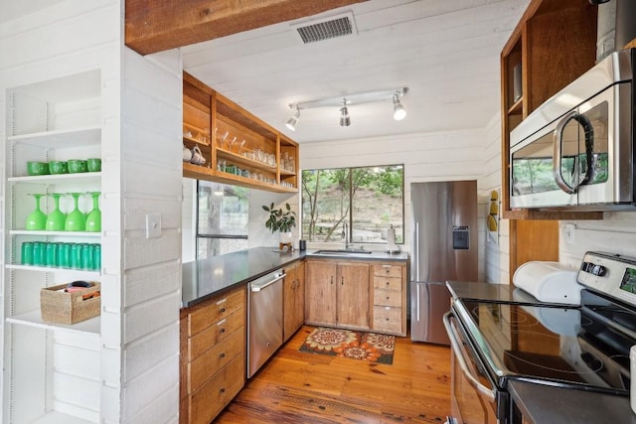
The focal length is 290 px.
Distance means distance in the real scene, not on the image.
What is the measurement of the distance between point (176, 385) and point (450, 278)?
100 inches

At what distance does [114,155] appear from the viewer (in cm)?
130

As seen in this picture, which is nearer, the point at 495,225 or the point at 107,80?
the point at 107,80

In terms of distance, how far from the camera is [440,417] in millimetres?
1920

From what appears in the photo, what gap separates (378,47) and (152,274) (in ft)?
5.68

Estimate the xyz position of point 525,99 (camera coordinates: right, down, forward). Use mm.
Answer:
(1018, -552, 1436)

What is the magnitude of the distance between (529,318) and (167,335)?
67.9 inches

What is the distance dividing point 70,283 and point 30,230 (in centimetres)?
36

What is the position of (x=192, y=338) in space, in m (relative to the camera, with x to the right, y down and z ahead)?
(-0.72, 0.72, 1.67)

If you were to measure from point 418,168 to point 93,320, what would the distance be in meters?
3.36

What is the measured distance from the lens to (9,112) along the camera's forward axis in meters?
1.55

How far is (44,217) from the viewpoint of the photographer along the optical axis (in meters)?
1.58

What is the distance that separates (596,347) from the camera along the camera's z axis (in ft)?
3.29

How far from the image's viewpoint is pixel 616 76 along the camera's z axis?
772 millimetres

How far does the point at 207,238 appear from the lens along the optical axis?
461cm

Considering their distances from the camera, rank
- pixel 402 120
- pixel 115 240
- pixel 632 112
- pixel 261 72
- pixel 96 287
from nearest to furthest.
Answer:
1. pixel 632 112
2. pixel 115 240
3. pixel 96 287
4. pixel 261 72
5. pixel 402 120

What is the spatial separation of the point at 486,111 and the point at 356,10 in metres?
2.00

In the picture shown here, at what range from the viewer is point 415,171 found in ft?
11.8

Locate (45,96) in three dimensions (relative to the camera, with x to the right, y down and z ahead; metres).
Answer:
(-1.54, -0.65, 1.65)

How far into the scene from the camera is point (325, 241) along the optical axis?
400 cm

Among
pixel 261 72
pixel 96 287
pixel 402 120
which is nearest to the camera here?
pixel 96 287

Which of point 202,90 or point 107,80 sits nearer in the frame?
point 107,80

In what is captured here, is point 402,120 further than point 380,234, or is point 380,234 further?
point 380,234
